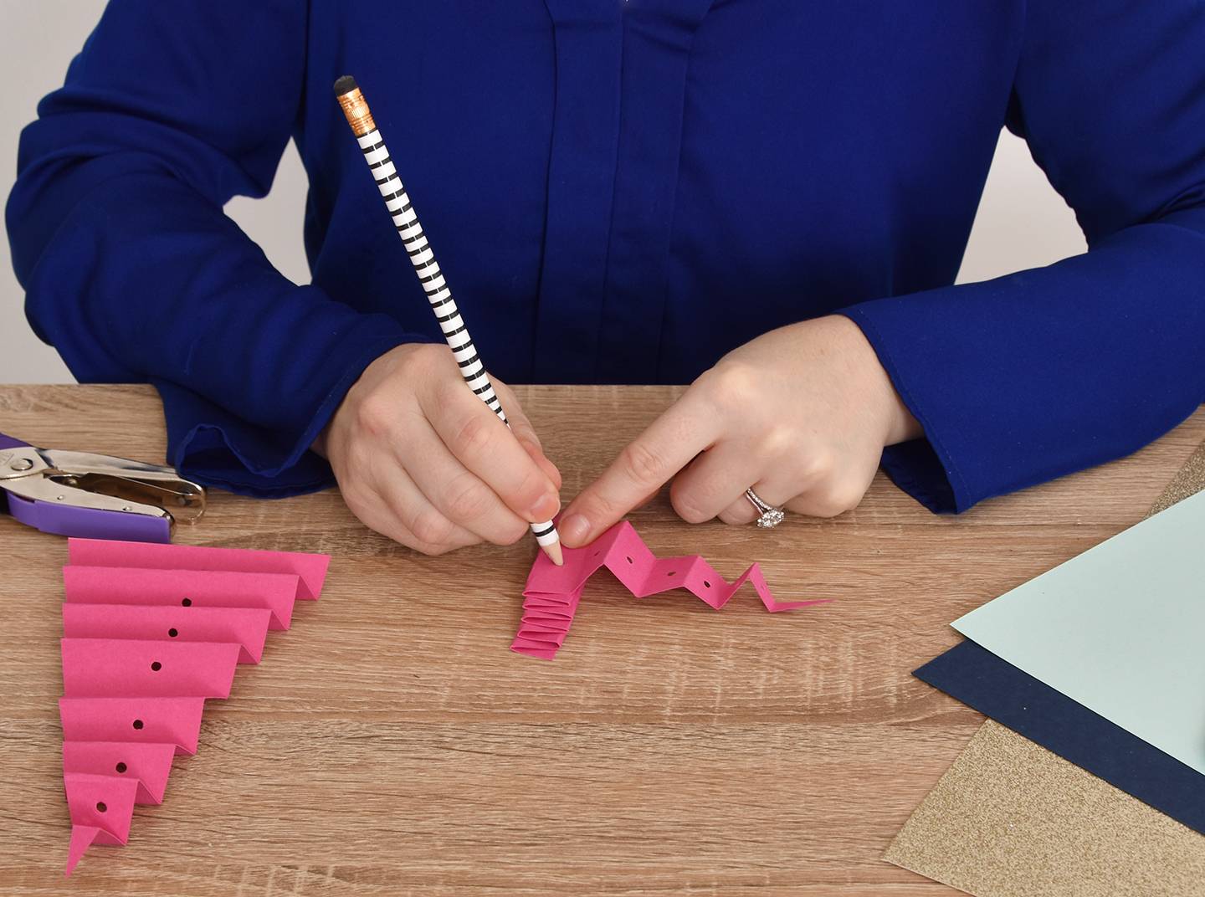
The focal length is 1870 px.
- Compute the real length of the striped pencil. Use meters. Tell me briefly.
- Looks like 0.172 m.
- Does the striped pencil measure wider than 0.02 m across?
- no
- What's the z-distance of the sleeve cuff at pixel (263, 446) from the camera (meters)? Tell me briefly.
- I'd say 0.717 m.
